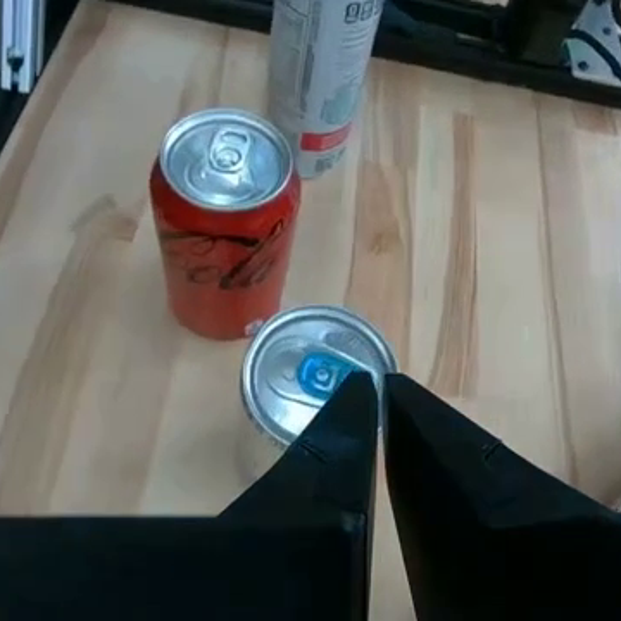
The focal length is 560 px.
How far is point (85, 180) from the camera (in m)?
0.361
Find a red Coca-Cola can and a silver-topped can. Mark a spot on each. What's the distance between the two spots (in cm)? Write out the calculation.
Red Coca-Cola can: pixel (223, 181), depth ≈ 22.8 cm
Silver-topped can: pixel (318, 344), depth ≈ 18.8 cm
Gap in the image plane ≈ 7.5 cm
Depth gap = 22.8 - 18.8 = 4.0 cm
Total distance = √(gap in the image plane² + depth gap²) = √(7.5² + 4.0²) = 8.5 cm
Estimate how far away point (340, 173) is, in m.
0.399
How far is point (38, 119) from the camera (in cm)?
37.8
